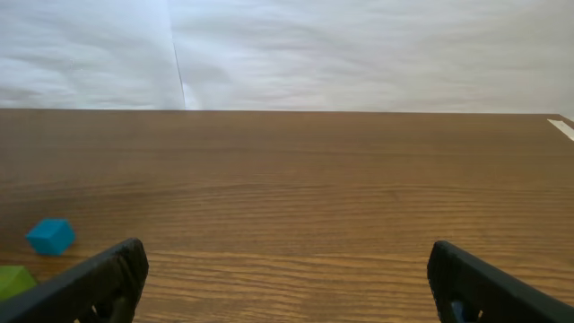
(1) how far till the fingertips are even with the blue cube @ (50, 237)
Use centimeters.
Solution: In the pointing direction, the distance still to close between the jaws and the blue cube @ (50, 237) is 15.1 centimeters.
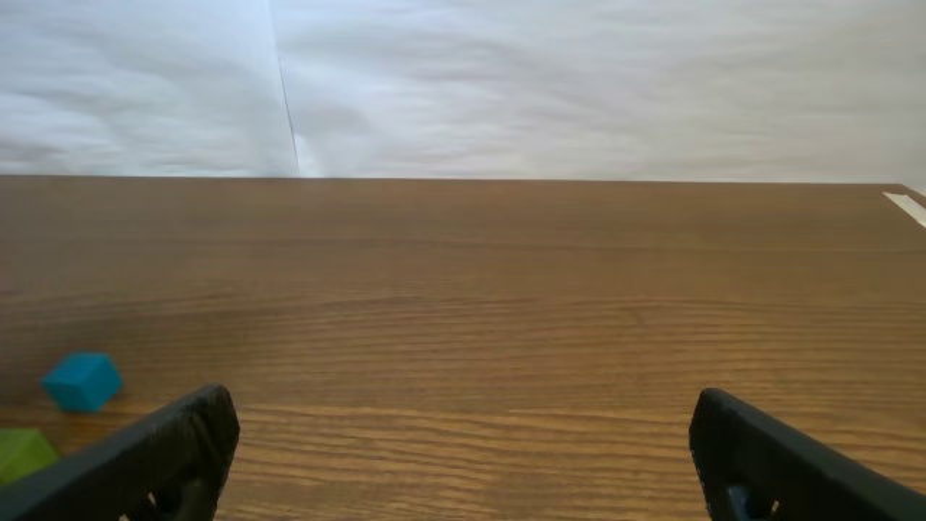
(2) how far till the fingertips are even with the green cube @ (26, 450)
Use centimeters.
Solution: In the pointing direction, the distance still to close between the jaws and the green cube @ (26, 450) is 10.2 centimeters.
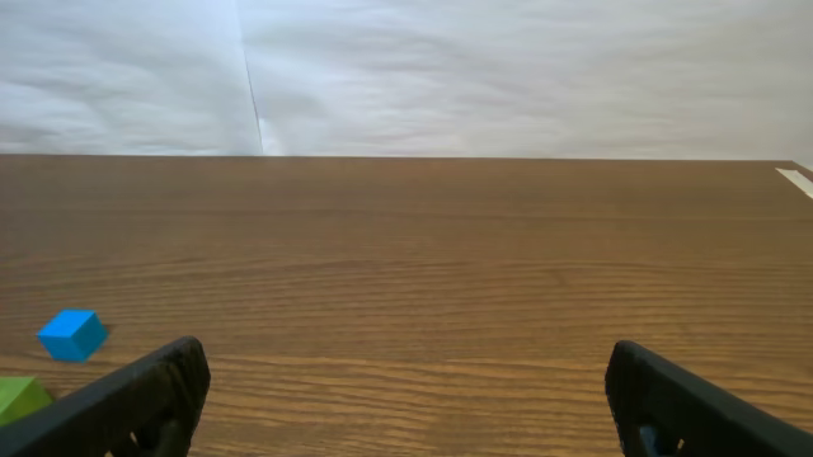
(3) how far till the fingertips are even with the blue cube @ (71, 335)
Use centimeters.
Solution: In the pointing direction, the distance still to close between the jaws and the blue cube @ (71, 335) is 15.0 centimeters.
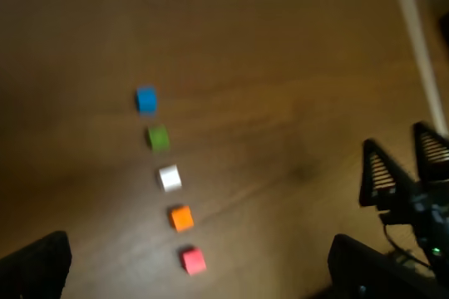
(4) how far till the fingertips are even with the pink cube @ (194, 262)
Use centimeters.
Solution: In the pointing direction, the distance still to close between the jaws and the pink cube @ (194, 262) is 19.3 centimeters.
